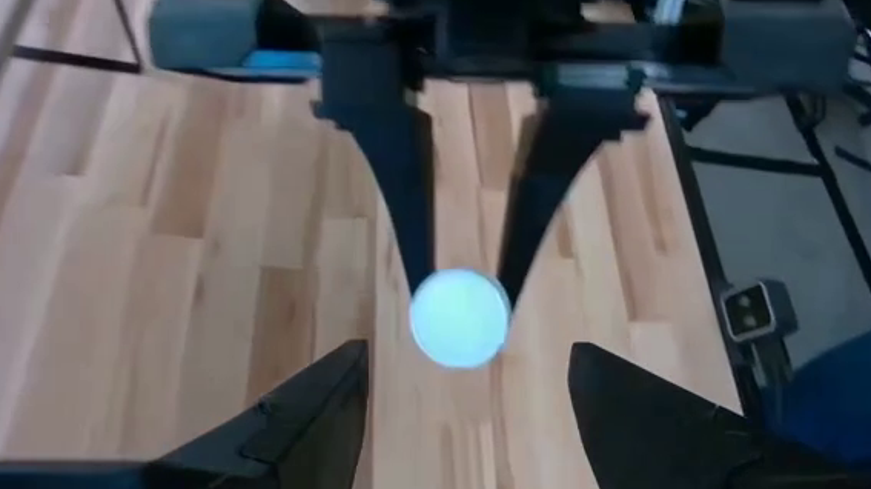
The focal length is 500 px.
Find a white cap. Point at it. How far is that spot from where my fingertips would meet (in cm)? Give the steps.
Where the fingertips would meet: at (479, 366), depth ≈ 11.0 cm
White cap: at (461, 319), depth ≈ 12.6 cm
Ahead = object depth - fingertip depth = 12.6 - 11.0 = 1.6 cm
Right of the fingertips ≈ -0.3 cm
Down from the fingertips ≈ -0.9 cm
Distance = sqrt(ahead^2 + right^2 + down^2) = sqrt(1.6^2 + (-0.3)^2 + (-0.9)^2) = 1.9 cm
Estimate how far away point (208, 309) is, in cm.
35.5
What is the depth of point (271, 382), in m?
0.346
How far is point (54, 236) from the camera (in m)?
0.351
